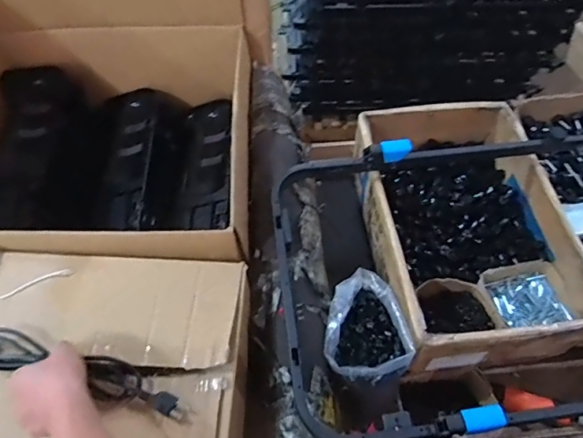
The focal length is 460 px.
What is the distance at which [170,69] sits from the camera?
108.5 centimetres

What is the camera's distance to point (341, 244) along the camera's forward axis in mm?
1129

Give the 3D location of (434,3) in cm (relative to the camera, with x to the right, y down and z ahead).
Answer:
(48.0, -72.1, 152.7)

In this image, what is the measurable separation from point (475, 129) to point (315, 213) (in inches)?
18.03

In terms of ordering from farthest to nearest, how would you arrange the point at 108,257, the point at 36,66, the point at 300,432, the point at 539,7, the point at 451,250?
the point at 539,7 > the point at 36,66 > the point at 451,250 > the point at 108,257 > the point at 300,432

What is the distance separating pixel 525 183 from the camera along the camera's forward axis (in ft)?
3.123

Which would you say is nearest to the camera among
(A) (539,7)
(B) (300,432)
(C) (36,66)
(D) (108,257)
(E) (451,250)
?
(B) (300,432)

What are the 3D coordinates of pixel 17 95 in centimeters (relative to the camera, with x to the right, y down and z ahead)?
(-59.0, -26.6, 100.8)

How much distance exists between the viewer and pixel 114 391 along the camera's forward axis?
640 millimetres

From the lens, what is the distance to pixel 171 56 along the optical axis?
3.489ft

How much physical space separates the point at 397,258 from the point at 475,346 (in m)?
0.190

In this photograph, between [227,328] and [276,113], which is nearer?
[227,328]

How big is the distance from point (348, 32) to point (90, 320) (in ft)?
4.710

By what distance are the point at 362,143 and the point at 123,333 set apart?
58.5cm

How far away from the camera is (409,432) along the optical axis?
24.13 inches

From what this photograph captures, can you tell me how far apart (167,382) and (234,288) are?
0.523 feet

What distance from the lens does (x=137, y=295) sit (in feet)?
2.332

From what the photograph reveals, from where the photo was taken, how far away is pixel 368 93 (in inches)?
79.54

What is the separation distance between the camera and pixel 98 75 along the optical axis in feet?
3.566

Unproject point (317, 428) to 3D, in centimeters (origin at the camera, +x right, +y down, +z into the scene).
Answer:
(3.6, 28.9, 63.4)

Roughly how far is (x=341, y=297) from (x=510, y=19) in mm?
1561

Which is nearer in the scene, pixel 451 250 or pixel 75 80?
pixel 451 250
